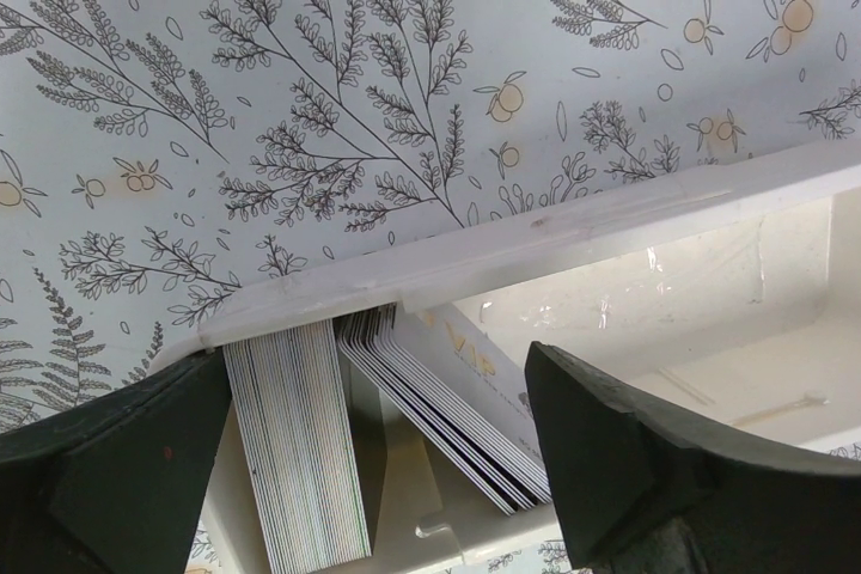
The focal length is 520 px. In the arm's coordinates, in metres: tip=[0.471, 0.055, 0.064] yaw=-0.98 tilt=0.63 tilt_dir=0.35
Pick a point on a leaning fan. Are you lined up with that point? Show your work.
Leaning fan: pixel (450, 407)
Going straight down, the gripper lands at: (383, 357)
Gap right in the image ≈ 0.019 m
Gap up in the image ≈ -0.016 m
Image right, in the arm's axes = (cos(yaw), sin(yaw)) = (cos(-0.98), sin(-0.98)) = (0.557, -0.830)
Image up, in the arm's axes = (-sin(yaw), cos(yaw)) = (0.830, 0.557)
Move = gap right × image right + gap up × image up = 0.019 × (0.557, -0.830) + (-0.016) × (0.830, 0.557) = (-0.003, -0.025) m
New position = tip + move = (0.471, 0.055) + (-0.003, -0.025) = (0.468, 0.030) m
Distance to move = √((-0.003)² + (-0.025)²) = 0.025 m
Lined up (within 0.02 m)? 0.025 ≥ 0.02, so no
